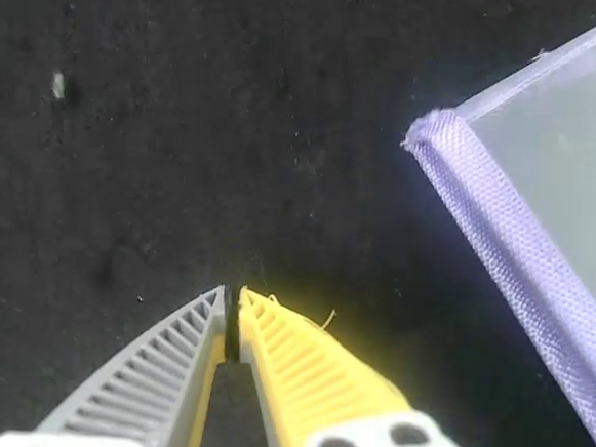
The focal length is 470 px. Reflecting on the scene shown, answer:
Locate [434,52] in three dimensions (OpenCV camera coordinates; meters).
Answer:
(0.044, -0.055, 0.150)

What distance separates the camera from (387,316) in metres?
0.143

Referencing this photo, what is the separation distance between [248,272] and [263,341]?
45 millimetres

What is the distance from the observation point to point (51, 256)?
15.2 cm

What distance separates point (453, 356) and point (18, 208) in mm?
147

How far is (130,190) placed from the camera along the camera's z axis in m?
0.152

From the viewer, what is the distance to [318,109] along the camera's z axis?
15.1 cm

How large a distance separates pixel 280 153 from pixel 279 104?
0.017 metres

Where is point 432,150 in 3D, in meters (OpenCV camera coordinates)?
(0.038, -0.021, 0.133)

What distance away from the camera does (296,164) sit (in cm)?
14.9

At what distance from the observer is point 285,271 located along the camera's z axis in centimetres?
14.6

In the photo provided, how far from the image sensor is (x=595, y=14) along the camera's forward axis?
0.147 metres

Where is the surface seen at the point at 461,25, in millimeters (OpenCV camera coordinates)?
(52, -63, 150)

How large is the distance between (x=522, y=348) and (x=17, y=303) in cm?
15.8

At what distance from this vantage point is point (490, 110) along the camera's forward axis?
14.3cm

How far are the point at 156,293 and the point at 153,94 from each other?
6.6 centimetres

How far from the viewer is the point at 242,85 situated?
0.153 m
